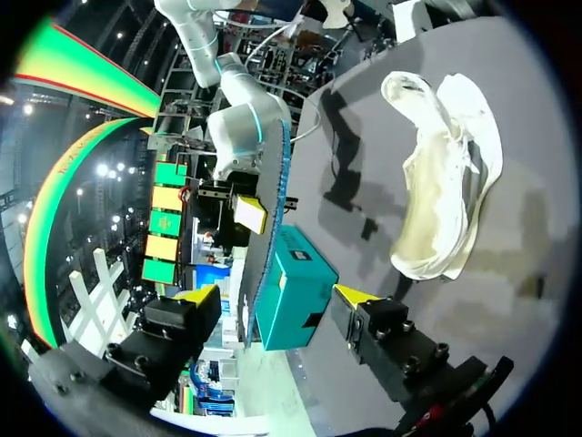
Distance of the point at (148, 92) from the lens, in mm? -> 3453 mm
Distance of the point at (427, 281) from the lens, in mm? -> 223 mm
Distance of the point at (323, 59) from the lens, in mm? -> 2107 mm
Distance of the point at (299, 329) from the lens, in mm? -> 482 mm
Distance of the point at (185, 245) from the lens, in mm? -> 6171 mm
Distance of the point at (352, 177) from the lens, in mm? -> 459 mm
